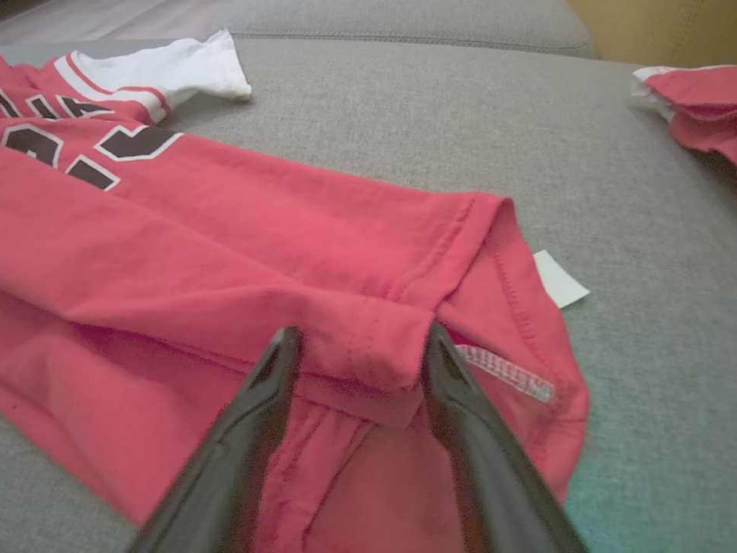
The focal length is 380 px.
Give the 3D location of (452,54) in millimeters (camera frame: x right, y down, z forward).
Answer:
(66, -175, 314)

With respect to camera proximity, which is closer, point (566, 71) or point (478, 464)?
point (478, 464)

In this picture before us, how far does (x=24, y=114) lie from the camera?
0.187 meters

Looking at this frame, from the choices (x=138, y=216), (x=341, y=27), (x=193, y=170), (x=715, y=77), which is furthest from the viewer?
(x=341, y=27)

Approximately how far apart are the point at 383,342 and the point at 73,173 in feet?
0.530

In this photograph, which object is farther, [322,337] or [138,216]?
[138,216]

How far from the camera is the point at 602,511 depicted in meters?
0.101

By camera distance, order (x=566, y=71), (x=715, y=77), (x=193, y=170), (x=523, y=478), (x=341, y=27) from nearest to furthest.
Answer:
(x=523, y=478) < (x=193, y=170) < (x=715, y=77) < (x=566, y=71) < (x=341, y=27)

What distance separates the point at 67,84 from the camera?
0.243 metres

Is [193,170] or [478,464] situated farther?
[193,170]

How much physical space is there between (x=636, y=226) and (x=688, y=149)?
0.090 meters

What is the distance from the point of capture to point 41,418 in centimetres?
11.2

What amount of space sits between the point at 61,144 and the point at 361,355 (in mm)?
181

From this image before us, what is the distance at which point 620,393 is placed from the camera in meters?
0.122

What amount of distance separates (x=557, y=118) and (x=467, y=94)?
0.183 ft

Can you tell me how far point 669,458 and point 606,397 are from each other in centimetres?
2.4

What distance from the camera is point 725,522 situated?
0.328 feet

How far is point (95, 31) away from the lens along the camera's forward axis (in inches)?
64.52

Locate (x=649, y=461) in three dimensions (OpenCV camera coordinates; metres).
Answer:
(0.084, 0.055, 0.109)

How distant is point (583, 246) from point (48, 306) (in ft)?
0.658

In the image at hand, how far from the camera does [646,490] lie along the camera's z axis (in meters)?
0.105

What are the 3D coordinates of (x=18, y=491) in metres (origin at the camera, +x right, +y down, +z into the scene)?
(-0.105, 0.064, 0.100)

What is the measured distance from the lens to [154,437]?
0.104 metres
